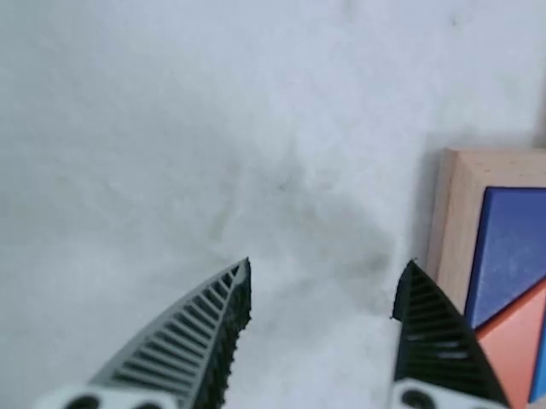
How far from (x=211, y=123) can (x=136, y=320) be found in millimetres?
72

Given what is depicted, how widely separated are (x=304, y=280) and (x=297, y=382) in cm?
4.1

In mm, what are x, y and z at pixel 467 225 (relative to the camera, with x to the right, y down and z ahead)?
(56, 7, 107)

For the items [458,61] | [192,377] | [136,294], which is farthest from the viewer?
[136,294]

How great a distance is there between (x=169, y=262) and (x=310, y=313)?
0.049 m

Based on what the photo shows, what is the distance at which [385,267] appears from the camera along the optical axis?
123 millimetres

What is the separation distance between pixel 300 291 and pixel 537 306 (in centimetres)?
6.8

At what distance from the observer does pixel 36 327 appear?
0.435ft

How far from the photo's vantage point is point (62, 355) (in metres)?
0.136

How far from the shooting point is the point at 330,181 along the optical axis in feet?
0.375

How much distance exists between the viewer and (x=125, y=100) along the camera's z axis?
108mm

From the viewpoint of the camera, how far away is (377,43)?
0.339ft

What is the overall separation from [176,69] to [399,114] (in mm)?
63

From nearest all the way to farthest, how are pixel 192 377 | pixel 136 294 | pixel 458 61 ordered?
pixel 192 377 < pixel 458 61 < pixel 136 294

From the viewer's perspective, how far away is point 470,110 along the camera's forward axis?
10.8 centimetres

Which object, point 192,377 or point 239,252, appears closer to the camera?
point 192,377

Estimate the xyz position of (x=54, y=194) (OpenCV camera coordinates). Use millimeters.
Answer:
(-64, -2, 118)

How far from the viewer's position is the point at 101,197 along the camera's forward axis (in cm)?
11.7

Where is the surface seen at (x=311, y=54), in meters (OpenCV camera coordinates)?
(0.013, -0.039, 0.104)

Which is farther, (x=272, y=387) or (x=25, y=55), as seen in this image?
(x=272, y=387)

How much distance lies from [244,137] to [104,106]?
40 mm

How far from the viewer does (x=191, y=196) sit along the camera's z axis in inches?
4.58

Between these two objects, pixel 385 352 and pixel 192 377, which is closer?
pixel 192 377
